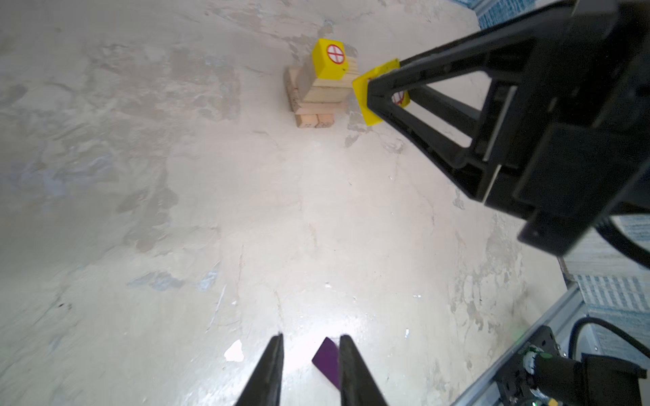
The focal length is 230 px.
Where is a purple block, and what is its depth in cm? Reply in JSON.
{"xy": [326, 358], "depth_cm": 24.9}
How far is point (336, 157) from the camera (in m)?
0.32
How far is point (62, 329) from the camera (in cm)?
17.5
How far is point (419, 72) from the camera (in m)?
0.11
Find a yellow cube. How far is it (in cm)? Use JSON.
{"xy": [328, 54], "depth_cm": 22.6}
